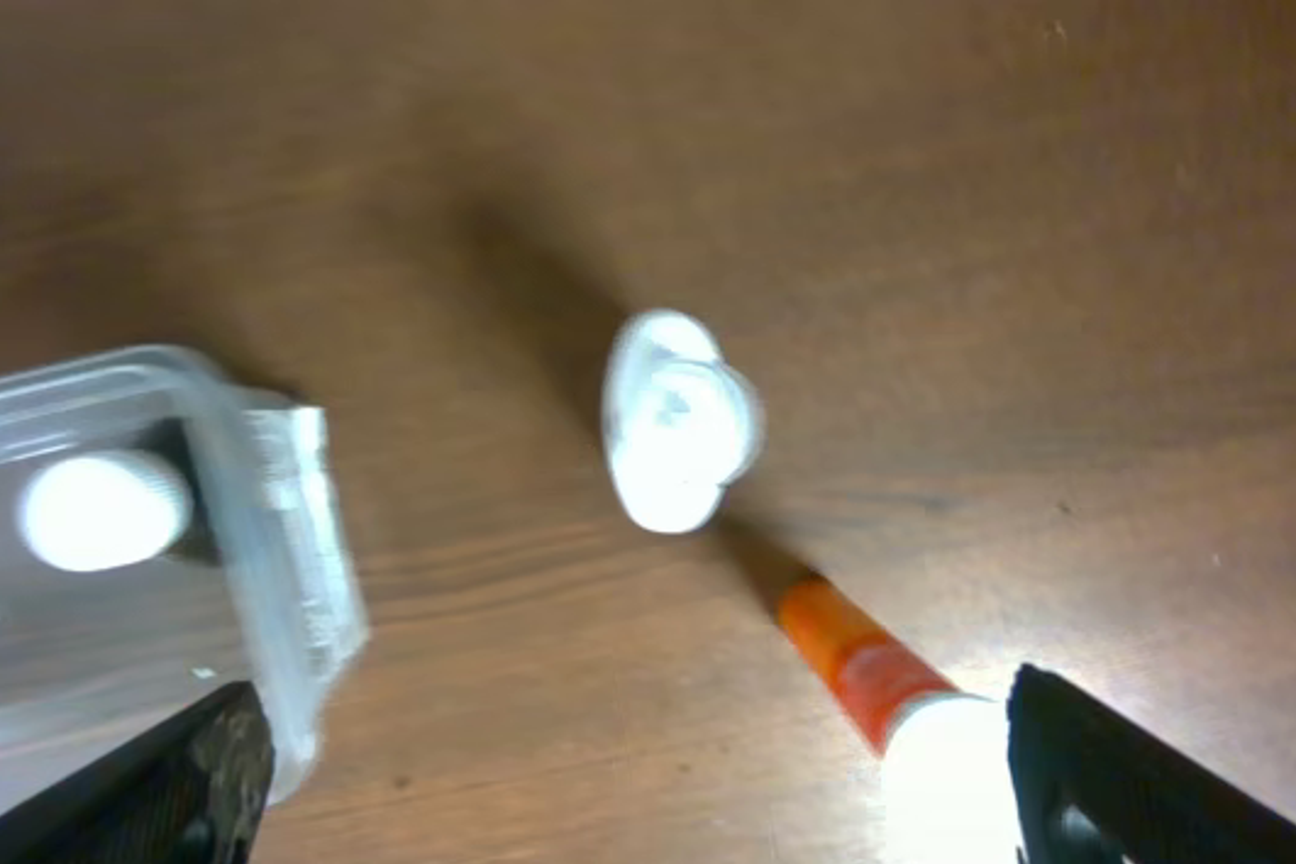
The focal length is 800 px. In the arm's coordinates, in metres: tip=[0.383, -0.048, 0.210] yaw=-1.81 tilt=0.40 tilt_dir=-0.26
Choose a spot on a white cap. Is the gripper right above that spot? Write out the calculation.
White cap: at (106, 508)
Going straight down, the gripper lands at: (601, 509)
Offset right in the image ~ -0.128 m
Offset up in the image ~ 0.012 m
Image right, in the arm's axes = (cos(yaw), sin(yaw)) = (cos(-1.81), sin(-1.81)) = (-0.237, -0.972)
Image up, in the arm's axes = (-sin(yaw), cos(yaw)) = (0.972, -0.237)
Move = offset right * image right + offset up * image up = -0.128 * (-0.237, -0.972) + 0.012 * (0.972, -0.237) = (0.042, 0.122) m
Target = tip + move = (0.383, -0.048) + (0.042, 0.122) = (0.425, 0.074) m
Length of the move = sqrt(0.042**2 + 0.122**2) = 0.129 m
Lined up (within 0.02 m)? 0.129 >= 0.02, so no
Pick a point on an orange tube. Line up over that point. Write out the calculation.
Orange tube: at (870, 669)
Going straight down, the gripper lands at: (601, 509)
Offset right in the image ~ 0.076 m
Offset up in the image ~ -0.034 m
Image right, in the arm's axes = (cos(yaw), sin(yaw)) = (cos(-1.81), sin(-1.81)) = (-0.237, -0.972)
Image up, in the arm's axes = (-sin(yaw), cos(yaw)) = (0.972, -0.237)
Move = offset right * image right + offset up * image up = 0.076 * (-0.237, -0.972) + (-0.034) * (0.972, -0.237) = (-0.051, -0.066) m
Target = tip + move = (0.383, -0.048) + (-0.051, -0.066) = (0.332, -0.114) m
Length of the move = sqrt((-0.051)**2 + (-0.066)**2) = 0.083 m
Lined up before the move (within 0.02 m)? 0.083 >= 0.02, so no
